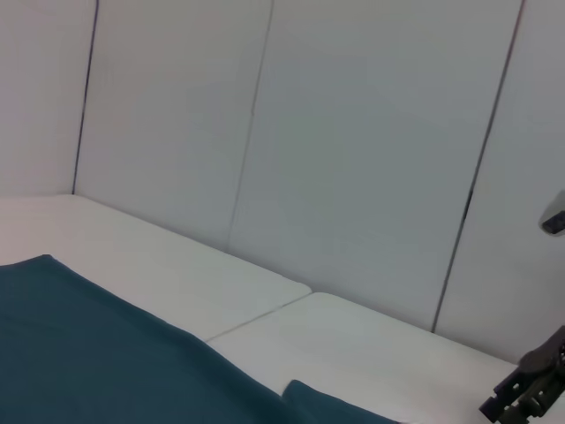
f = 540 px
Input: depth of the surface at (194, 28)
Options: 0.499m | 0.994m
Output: 0.994m
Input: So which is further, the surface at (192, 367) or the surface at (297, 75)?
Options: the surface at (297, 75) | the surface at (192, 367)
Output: the surface at (297, 75)
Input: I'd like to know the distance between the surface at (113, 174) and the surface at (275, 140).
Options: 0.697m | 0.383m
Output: 0.383m
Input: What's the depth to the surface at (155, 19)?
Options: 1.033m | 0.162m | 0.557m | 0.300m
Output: 1.033m
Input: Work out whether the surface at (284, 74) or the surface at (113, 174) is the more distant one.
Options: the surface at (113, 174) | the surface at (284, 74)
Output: the surface at (113, 174)
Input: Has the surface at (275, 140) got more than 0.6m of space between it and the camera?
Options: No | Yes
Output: Yes
